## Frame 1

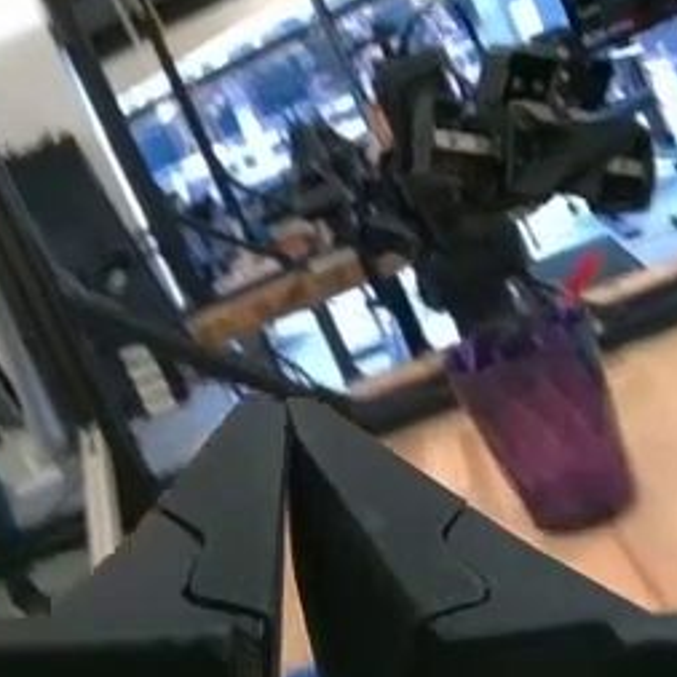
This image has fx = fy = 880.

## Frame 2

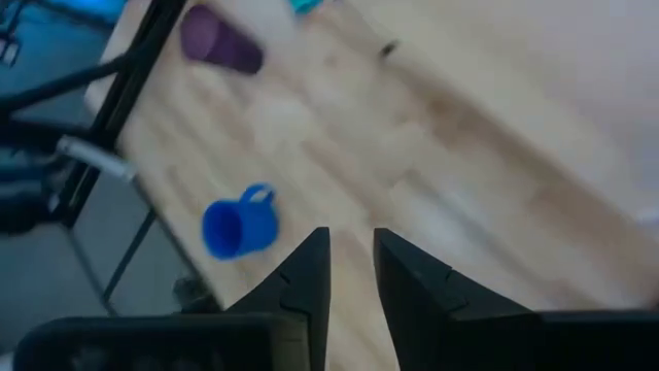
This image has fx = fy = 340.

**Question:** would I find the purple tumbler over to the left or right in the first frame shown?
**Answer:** Right

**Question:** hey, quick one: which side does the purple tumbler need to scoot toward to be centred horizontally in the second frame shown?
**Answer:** Right

